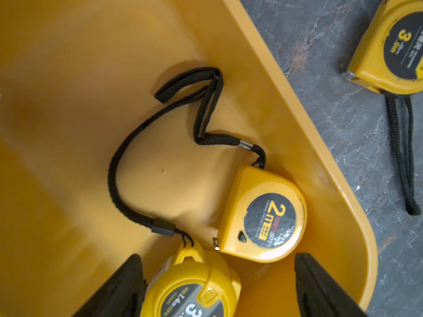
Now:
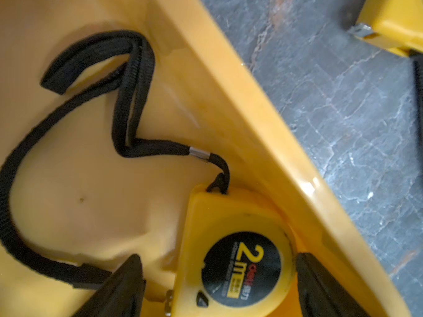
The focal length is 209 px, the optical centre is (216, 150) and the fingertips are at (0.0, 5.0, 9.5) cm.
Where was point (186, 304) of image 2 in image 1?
[232, 239]
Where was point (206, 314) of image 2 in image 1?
[244, 249]
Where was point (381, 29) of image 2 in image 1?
[360, 75]
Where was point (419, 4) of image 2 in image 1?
[382, 63]
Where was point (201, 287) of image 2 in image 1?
[242, 228]
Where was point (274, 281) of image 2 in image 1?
[290, 232]
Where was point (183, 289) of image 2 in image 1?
[230, 228]
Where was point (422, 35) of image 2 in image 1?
[385, 80]
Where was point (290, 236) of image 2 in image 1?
[303, 201]
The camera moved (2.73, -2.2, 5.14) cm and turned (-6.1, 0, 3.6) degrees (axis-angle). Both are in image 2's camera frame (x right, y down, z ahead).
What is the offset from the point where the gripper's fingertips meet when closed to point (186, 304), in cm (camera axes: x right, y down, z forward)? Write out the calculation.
Same point in image 1: (232, 239)
Lens distortion: small
Without the rotation = (232, 239) rotated by (6.1, 0, -3.6) degrees = (236, 213)
Parallax in y = 213 - 304 = -91 px
Pixels from centre = 213 - 150 = 63 px
Depth = (focal length × move down - pixels from centre × move ahead) / parallax = (209 × (-2.2) - 63 × 5.14) / (-91) = (-459.8 - 323.82) / (-91) = -783.62 / (-91) = 8.6 cm
Right of the camera ≈ -1.2 cm
Down from the camera ≈ 6.0 cm
Offset = (right, down, depth) - fingertips = (-1.2, 6.0, 8.6) - (0.0, 5.0, 9.5) = (-1.2, 1.0, -0.9) cm
Between the fingers? yes
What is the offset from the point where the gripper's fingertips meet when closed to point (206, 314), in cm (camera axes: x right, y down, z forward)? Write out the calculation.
Same point in image 1: (244, 249)
Lens distortion: small
Without the rotation = (244, 249) rotated by (6.1, 0, -3.6) degrees = (248, 221)
Parallax in y = 221 - 314 = -93 px
Pixels from centre = 221 - 150 = 71 px
Depth = (focal length × move down - pixels from centre × move ahead) / parallax = (209 × (-2.2) - 71 × 5.14) / (-93) = (-459.8 - 364.94) / (-93) = -824.74 / (-93) = 8.9 cm
Right of the camera ≈ -0.4 cm
Down from the camera ≈ 6.6 cm
Offset = (right, down, depth) - fingertips = (-0.4, 6.6, 8.9) - (0.0, 5.0, 9.5) = (-0.4, 1.6, -0.6) cm
Between the fingers? maybe
